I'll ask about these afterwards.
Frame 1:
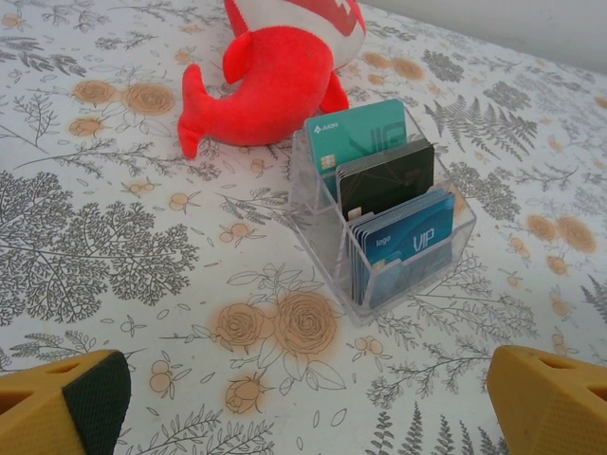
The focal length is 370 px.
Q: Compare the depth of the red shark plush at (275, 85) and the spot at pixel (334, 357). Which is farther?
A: The red shark plush at (275, 85).
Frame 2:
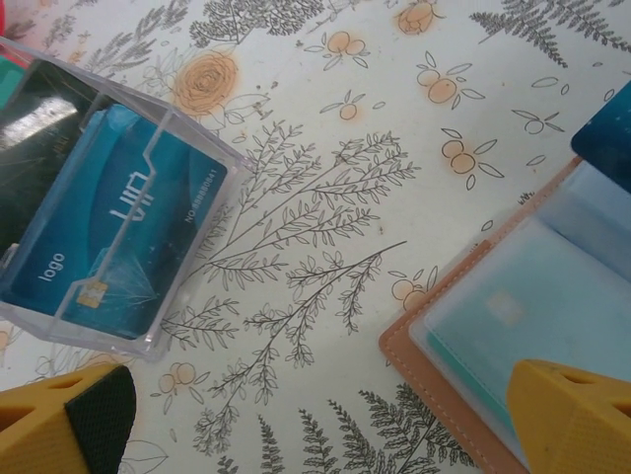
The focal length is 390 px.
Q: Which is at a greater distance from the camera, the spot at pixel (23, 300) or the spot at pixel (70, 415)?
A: The spot at pixel (23, 300).
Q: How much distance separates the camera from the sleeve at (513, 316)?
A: 13 centimeters.
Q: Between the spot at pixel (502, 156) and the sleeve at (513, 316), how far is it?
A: 7 centimeters.
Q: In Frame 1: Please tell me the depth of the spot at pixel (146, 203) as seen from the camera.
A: 25 centimeters.
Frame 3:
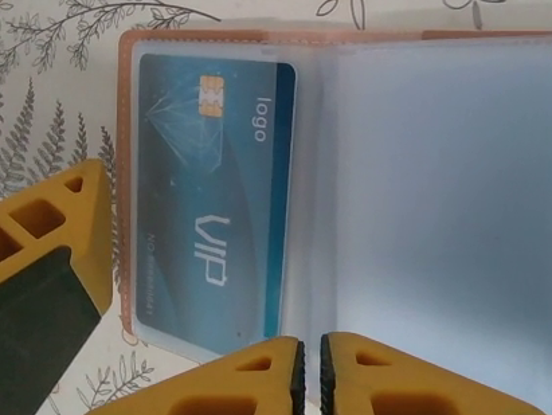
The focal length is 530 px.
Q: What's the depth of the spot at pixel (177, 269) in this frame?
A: 17 centimeters.
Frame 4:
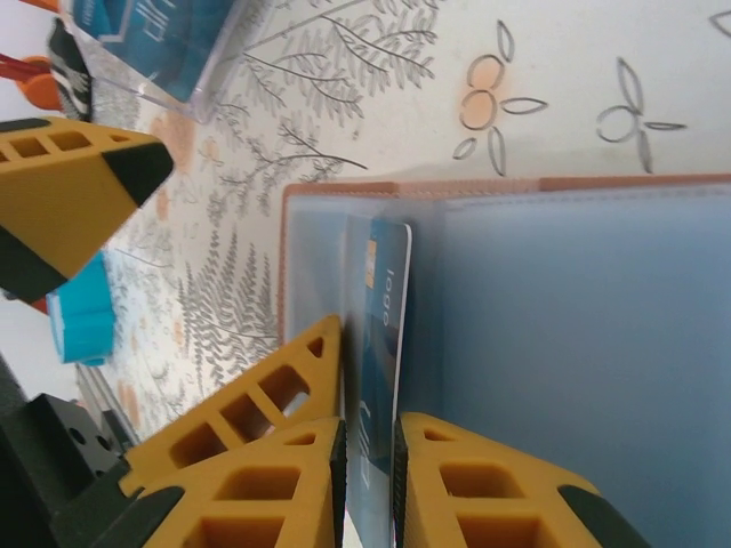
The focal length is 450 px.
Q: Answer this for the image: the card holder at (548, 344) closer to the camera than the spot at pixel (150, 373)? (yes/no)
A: Yes.
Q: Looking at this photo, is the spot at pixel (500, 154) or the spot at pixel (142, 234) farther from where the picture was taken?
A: The spot at pixel (142, 234).
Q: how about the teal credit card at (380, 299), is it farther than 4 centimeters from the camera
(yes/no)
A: Yes.
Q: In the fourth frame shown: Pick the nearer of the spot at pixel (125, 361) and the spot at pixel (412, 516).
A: The spot at pixel (412, 516).
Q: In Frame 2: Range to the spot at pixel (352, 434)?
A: 15 centimeters.
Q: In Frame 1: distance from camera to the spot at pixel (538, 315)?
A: 29 centimeters.
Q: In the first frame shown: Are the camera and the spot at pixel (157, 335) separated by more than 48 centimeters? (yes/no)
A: No.
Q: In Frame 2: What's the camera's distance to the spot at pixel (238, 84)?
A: 21 centimeters.
